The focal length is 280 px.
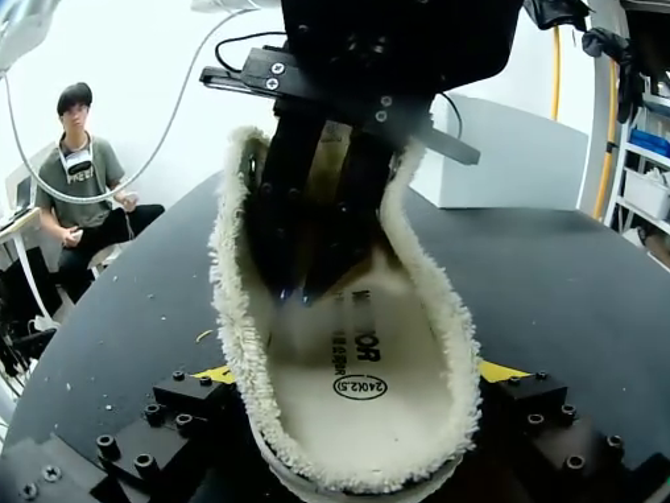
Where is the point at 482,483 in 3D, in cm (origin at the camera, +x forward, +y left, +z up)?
(6.1, -4.9, -8.1)

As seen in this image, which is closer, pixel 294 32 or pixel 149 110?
pixel 294 32

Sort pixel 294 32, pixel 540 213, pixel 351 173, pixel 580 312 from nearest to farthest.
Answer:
pixel 294 32 < pixel 351 173 < pixel 580 312 < pixel 540 213

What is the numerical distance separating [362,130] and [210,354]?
0.129 meters

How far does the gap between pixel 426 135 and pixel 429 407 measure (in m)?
0.111

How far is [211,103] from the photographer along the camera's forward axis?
124.8 centimetres

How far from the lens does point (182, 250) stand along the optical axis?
0.238 meters

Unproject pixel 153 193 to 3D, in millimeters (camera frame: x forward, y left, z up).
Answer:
(1445, 1138, 368)

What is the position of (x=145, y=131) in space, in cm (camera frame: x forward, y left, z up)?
(126.6, 114.6, 71.8)

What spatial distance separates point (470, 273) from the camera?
18.7 centimetres

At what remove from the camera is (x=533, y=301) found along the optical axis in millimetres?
152

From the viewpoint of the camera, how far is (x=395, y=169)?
120mm

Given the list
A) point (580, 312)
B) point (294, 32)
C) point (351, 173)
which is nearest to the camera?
point (294, 32)

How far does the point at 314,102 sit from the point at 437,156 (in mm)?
247

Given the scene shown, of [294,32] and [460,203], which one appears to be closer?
[294,32]

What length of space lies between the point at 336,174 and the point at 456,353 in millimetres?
93

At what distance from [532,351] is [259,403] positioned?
0.448 ft

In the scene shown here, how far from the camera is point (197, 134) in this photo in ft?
4.311

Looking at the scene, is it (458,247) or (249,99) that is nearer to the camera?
(458,247)

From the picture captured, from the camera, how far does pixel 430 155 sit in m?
0.319

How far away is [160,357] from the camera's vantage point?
123 millimetres

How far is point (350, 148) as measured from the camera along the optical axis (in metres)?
0.112

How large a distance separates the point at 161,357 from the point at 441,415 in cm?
13.9
